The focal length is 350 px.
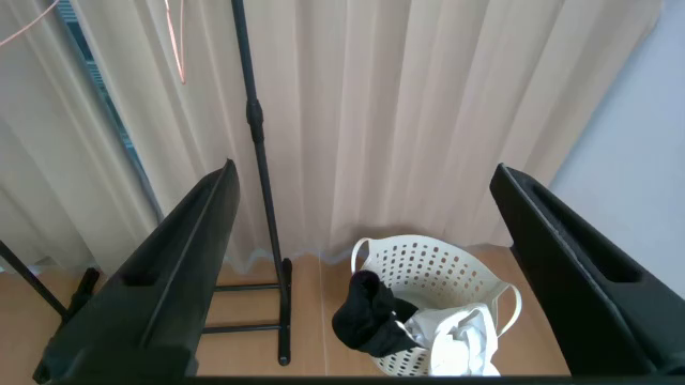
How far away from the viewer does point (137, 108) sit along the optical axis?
902 mm

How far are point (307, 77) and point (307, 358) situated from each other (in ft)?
2.948

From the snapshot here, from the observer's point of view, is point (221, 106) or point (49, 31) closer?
point (49, 31)

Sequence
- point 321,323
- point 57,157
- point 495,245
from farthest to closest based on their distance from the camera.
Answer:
point 495,245, point 321,323, point 57,157

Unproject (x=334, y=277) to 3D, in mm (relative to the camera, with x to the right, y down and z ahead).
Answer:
(-31, 341, 1404)

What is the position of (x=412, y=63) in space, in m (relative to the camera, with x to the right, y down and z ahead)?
(0.179, -0.328, 0.883)

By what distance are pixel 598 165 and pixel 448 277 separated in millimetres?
576

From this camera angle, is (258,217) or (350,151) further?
(258,217)

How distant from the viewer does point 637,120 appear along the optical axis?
0.925 metres

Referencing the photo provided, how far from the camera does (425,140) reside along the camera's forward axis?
42.93 inches

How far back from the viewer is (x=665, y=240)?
0.868m

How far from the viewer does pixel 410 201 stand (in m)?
1.297

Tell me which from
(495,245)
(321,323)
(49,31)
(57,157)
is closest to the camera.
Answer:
(49,31)

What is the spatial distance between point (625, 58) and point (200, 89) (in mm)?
1116

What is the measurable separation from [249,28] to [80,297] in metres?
1.172

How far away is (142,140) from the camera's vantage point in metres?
0.956

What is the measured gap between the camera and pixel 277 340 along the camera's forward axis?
1.206 m

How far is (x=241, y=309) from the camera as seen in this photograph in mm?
1284

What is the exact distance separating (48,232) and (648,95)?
189.2cm

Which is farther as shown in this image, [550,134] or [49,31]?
[550,134]

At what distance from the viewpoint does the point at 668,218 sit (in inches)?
33.83

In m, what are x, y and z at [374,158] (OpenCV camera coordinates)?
(0.104, -0.110, 1.131)

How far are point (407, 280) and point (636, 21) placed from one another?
991 mm
